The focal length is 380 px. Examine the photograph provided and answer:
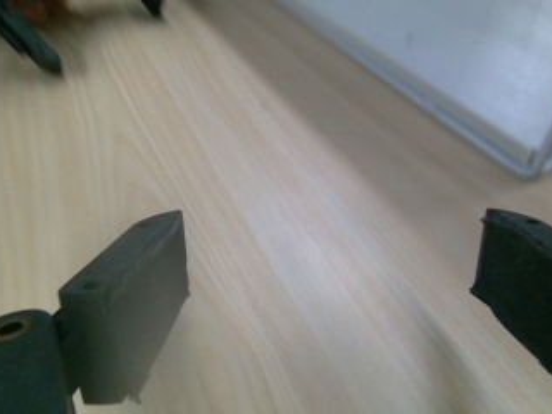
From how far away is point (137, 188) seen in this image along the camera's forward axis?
18.2 centimetres

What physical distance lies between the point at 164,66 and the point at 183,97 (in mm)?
42

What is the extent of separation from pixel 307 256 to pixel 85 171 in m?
0.125

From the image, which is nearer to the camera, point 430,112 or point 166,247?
point 166,247

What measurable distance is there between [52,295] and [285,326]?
94mm

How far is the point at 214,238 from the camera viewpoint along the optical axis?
15.7cm

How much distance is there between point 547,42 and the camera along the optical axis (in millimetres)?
199

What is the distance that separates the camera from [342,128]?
188 millimetres

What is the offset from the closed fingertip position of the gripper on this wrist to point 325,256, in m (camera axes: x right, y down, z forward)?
(0.003, 0.010, 0.032)

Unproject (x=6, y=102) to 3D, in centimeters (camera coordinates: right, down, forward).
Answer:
(-17.2, -6.7, 24.8)

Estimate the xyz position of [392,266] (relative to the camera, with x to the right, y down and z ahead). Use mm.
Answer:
(43, 22, 137)

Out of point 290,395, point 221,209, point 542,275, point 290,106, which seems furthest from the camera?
point 290,106

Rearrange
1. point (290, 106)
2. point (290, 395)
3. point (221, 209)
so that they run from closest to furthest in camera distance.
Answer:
point (290, 395)
point (221, 209)
point (290, 106)

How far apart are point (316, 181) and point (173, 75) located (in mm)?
133

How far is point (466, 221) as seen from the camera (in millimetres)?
143

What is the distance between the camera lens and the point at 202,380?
0.402 ft

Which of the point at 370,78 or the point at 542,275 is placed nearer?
the point at 542,275

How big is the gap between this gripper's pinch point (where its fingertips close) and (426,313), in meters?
0.046

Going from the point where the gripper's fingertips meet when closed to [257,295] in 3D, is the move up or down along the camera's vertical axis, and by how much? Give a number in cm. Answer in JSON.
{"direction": "down", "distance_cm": 2.4}

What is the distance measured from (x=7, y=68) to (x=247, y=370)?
0.285 m

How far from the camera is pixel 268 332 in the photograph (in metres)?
0.129

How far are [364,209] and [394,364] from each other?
0.062m

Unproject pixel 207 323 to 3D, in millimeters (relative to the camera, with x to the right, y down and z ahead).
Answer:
(-24, 41, 135)

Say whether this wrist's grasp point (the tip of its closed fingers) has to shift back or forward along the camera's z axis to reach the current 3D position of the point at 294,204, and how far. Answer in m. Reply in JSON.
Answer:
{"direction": "forward", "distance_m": 0.050}

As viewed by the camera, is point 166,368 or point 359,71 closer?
point 166,368

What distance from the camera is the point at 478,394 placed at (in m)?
0.107

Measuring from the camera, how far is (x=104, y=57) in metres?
0.270
